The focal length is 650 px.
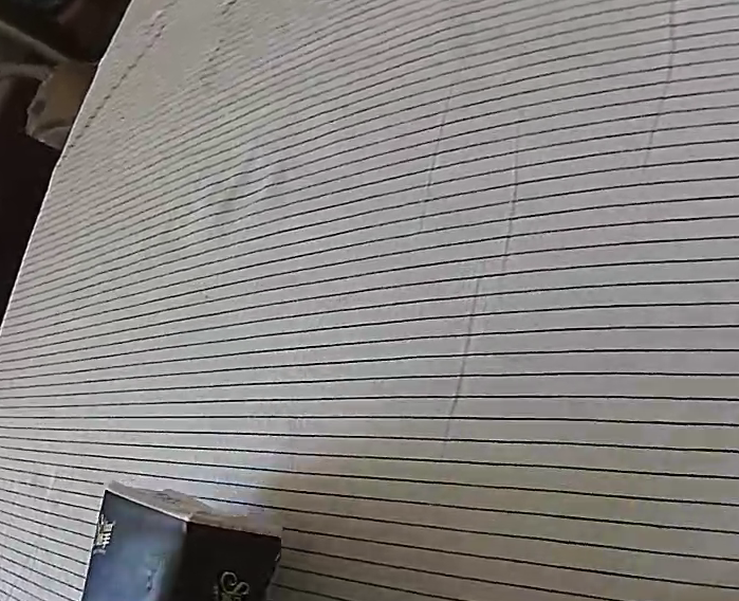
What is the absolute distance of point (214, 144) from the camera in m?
0.237

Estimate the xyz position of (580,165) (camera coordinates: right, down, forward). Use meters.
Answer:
(0.050, -0.033, 0.146)

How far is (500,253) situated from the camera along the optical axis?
0.149m

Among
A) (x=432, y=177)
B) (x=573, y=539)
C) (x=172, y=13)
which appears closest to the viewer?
(x=573, y=539)

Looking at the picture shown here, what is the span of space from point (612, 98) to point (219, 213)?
133mm

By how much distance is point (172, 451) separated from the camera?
18.7 centimetres

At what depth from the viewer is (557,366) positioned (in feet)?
0.429

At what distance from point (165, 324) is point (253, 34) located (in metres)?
0.129

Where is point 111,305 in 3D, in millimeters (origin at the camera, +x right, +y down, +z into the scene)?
(-98, 0, 238)

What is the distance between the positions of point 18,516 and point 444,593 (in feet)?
0.635

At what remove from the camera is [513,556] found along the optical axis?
0.119m

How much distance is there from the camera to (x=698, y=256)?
0.122m

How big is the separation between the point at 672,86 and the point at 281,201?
0.119 m

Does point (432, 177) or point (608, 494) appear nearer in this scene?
point (608, 494)

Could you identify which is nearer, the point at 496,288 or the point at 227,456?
the point at 496,288

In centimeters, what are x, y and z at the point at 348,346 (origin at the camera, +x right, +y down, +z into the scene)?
(-0.5, 1.2, 16.5)

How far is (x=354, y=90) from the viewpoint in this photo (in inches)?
7.95

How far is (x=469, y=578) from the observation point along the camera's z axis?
122mm

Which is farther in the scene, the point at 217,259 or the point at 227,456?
the point at 217,259

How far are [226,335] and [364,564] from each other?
0.279 feet

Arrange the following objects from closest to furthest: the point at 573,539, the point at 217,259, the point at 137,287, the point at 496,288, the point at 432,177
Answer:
the point at 573,539
the point at 496,288
the point at 432,177
the point at 217,259
the point at 137,287

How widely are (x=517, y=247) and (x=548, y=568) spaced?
2.76 inches

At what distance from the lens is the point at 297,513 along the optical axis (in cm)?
15.2
